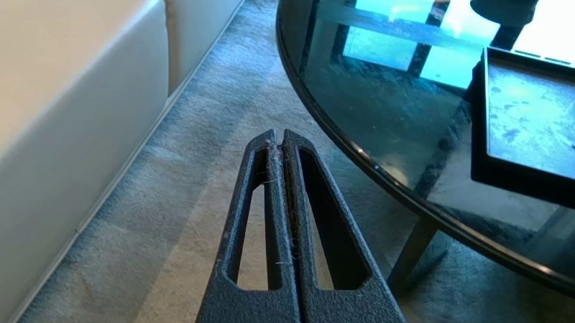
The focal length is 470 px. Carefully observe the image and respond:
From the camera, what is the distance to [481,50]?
0.760 metres

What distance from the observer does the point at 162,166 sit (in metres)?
1.103

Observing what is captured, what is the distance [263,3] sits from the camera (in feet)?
5.559

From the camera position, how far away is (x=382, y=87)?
0.660m

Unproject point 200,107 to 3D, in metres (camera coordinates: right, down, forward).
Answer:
(-0.240, -0.146, 1.271)

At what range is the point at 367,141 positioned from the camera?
579 mm

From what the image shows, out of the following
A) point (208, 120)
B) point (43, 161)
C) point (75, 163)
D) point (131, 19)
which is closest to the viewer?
point (43, 161)

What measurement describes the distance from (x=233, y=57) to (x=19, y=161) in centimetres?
97.8

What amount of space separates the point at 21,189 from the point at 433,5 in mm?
720

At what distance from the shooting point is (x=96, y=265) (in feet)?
2.925

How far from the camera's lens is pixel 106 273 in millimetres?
882

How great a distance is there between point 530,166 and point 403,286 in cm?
45.0

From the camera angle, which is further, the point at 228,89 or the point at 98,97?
the point at 228,89

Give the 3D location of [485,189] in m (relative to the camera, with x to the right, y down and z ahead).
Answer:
(0.217, 0.031, 0.543)

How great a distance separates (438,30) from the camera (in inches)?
31.09

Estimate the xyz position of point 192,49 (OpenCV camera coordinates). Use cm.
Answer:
(-21.8, -25.7, 107.0)

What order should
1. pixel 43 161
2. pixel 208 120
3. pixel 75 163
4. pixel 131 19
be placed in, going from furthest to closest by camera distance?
1. pixel 208 120
2. pixel 131 19
3. pixel 75 163
4. pixel 43 161

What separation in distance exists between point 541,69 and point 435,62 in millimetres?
145

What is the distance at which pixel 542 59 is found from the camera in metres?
0.710

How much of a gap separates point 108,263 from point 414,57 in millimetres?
672

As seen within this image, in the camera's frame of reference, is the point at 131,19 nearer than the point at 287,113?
Yes

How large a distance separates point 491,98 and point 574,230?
0.669 feet

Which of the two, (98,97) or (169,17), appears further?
(169,17)
